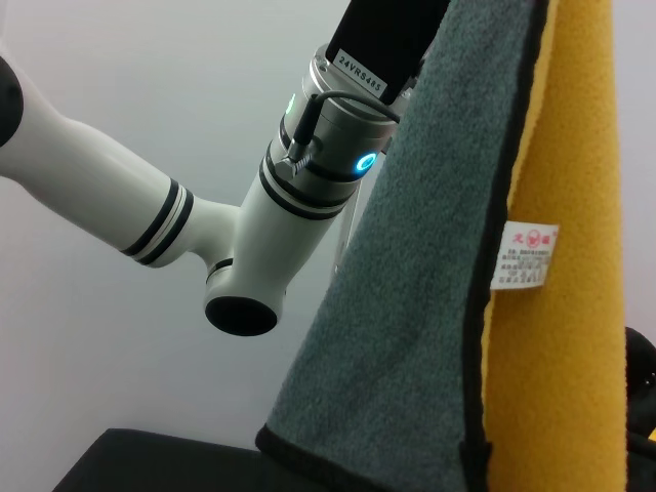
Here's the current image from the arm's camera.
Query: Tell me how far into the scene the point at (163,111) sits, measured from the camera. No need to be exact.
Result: 57 cm
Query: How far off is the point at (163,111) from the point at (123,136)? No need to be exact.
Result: 4 cm
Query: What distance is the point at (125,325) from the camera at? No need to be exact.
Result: 60 cm
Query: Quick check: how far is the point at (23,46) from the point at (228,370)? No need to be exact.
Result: 35 cm
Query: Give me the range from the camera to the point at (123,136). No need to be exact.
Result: 57 cm
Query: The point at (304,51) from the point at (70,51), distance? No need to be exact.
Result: 21 cm
